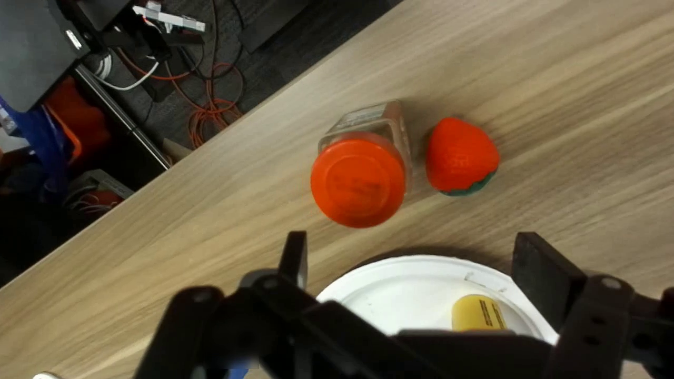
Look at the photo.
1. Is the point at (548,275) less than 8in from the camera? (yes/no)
yes
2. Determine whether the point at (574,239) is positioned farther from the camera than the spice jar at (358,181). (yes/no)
yes
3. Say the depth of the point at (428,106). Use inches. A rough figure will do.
10in
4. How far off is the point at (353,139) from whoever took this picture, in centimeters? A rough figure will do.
17cm
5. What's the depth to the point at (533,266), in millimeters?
143mm
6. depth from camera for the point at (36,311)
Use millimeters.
406mm
